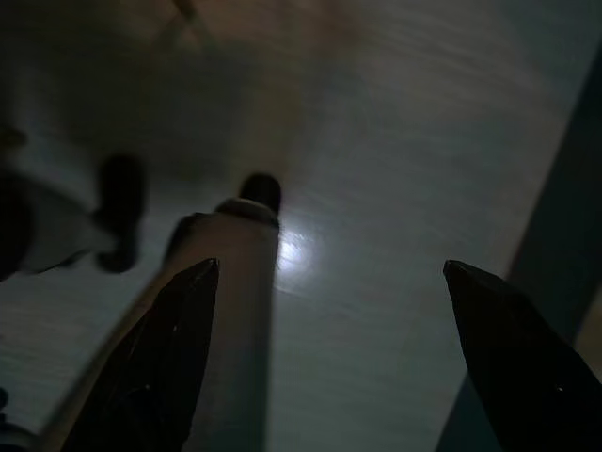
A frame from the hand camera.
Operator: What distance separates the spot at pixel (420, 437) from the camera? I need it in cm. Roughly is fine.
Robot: Roughly 66 cm
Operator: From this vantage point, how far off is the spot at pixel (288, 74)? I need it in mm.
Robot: Roughly 564 mm
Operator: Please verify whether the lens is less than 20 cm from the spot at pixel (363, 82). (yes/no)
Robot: No
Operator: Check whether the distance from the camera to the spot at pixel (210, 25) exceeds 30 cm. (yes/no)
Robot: Yes
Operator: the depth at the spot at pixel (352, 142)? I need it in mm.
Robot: Roughly 582 mm
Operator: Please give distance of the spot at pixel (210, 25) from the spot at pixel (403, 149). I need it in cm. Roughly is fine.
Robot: Roughly 34 cm
